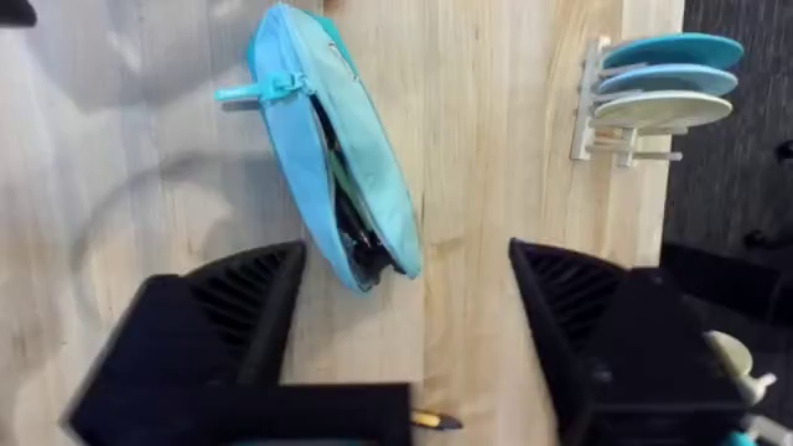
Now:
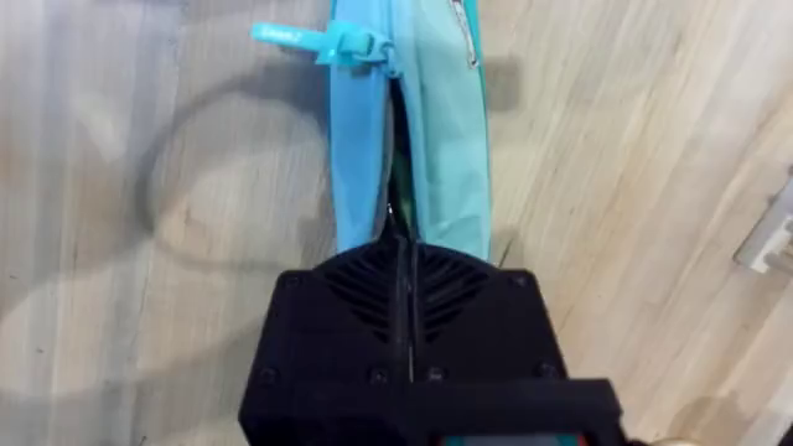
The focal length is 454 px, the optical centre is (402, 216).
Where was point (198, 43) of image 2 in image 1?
[165, 122]
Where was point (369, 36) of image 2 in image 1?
[290, 75]
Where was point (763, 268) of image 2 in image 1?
[588, 156]
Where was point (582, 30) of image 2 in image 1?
[416, 41]
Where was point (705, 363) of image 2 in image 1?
[585, 236]
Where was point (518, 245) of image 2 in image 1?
[429, 194]
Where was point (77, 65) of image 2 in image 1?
[80, 163]
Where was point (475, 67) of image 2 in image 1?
[357, 80]
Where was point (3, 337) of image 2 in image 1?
[67, 397]
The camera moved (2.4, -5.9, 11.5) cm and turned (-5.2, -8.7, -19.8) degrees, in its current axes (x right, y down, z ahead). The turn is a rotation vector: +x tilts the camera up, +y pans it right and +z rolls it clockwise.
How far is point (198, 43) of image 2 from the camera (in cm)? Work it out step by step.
In image 1: (165, 122)
Lens distortion: small
Corrected for the turn = (165, 122) rotated by (5.2, 8.7, 19.8) degrees = (290, 24)
Parallax in x = 290 - 198 = 92 px
Pixels from centre = 290 - 402 = -112 px
Depth = (focal length · move right - pixels from centre · move ahead) / parallax = (454 · 2.4 - (-112) · 11.5) / 92 = (1089.6 - (-1288)) / 92 = 2377.6 / 92 = 25.8 cm
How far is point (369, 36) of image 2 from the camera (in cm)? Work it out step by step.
In image 1: (290, 75)
Lens distortion: small
Corrected for the turn = (290, 75) rotated by (5.2, 8.7, 19.8) degrees = (419, 13)
Parallax in x = 419 - 369 = 50 px
Pixels from centre = 419 - 402 = 17 px
Depth = (focal length · move right - pixels from centre · move ahead) / parallax = (454 · 2.4 - 17 · 11.5) / 50 = (1089.6 - 195.5) / 50 = 894.1 / 50 = 17.9 cm
